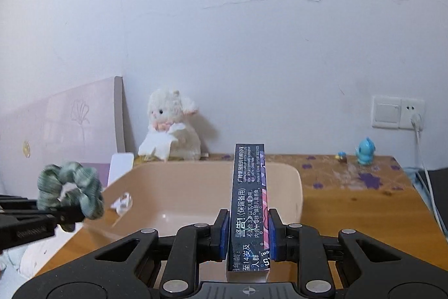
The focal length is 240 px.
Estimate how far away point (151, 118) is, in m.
0.644
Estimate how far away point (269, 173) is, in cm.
40.1
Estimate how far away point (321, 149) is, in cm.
69.3
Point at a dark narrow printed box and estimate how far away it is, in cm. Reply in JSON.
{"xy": [249, 250], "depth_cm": 11.2}
